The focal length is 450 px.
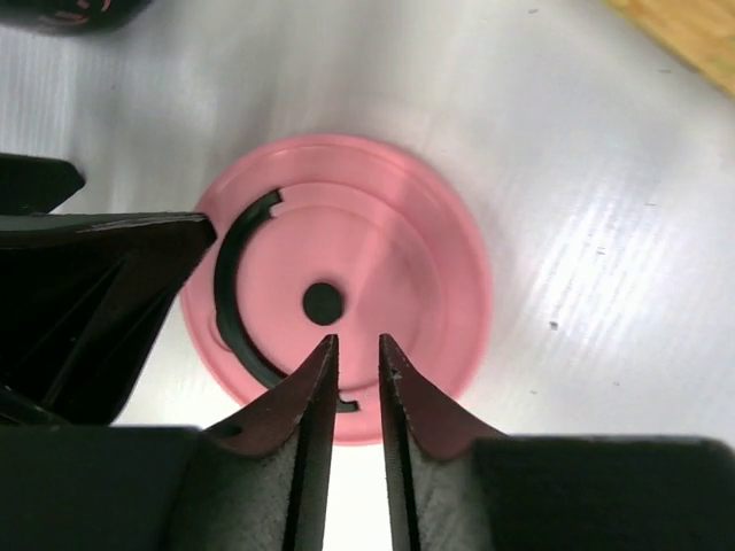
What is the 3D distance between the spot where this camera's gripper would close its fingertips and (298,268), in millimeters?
40

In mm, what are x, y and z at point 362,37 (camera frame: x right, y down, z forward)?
(-2, -85, 158)

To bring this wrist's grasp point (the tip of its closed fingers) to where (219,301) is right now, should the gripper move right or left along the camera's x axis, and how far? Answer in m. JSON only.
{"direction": "left", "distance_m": 0.055}

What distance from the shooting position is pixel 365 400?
17.8cm

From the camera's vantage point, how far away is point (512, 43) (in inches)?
5.82

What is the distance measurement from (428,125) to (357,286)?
2.49 inches

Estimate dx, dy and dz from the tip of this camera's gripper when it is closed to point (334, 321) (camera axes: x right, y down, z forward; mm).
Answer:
(-9, -4, 23)

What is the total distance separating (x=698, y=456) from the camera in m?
0.034

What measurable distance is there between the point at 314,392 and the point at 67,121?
0.591ft

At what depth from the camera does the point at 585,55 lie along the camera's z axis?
5.67 inches

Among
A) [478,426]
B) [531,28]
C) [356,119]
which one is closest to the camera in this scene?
[478,426]

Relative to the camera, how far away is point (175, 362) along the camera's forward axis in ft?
0.701

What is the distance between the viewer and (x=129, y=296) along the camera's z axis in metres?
0.136

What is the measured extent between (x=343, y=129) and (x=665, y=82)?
0.107m

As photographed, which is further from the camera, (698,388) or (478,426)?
(698,388)

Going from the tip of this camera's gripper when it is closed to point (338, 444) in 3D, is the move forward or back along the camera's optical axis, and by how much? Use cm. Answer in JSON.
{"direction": "forward", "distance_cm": 3.7}

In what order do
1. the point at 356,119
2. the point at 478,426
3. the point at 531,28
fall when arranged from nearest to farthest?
1. the point at 478,426
2. the point at 531,28
3. the point at 356,119

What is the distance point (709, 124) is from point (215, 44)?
174 millimetres

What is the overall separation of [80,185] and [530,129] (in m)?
0.188

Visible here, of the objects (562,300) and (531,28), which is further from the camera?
(562,300)

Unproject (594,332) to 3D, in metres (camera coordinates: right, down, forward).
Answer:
(0.084, 0.020, 0.166)

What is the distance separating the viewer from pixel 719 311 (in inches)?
6.09

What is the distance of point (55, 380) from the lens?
11.2 cm

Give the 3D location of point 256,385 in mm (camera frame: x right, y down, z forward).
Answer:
(-46, 44, 187)

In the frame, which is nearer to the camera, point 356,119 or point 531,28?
point 531,28

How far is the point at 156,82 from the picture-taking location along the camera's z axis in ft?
0.588

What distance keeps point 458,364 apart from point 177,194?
0.135m
